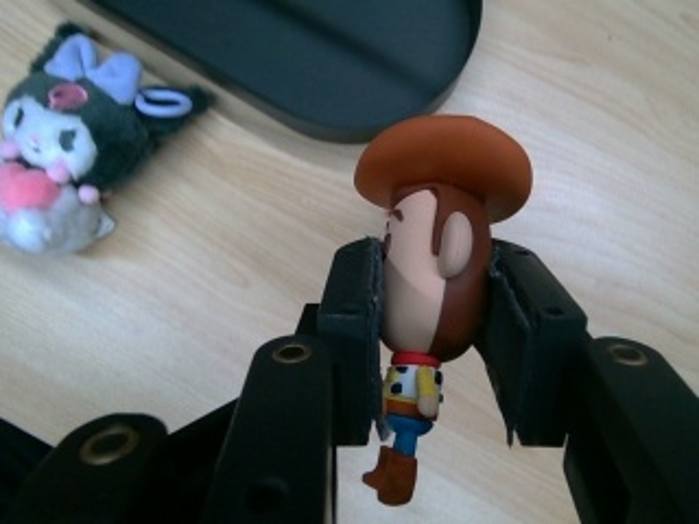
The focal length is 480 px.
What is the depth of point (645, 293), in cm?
29.6
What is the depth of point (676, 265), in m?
0.298
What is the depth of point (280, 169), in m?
0.288
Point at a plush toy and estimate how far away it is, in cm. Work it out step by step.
Location: (86, 123)
Edge pixels: (4, 239), (136, 62)
Size in the image = √((136 - 4)² + (239 - 62)²) = 221 px
Real size ≈ 11.0 cm
Depth = focal length · real size / size in the image = 480 · 11.0 / 221 = 23.9 cm
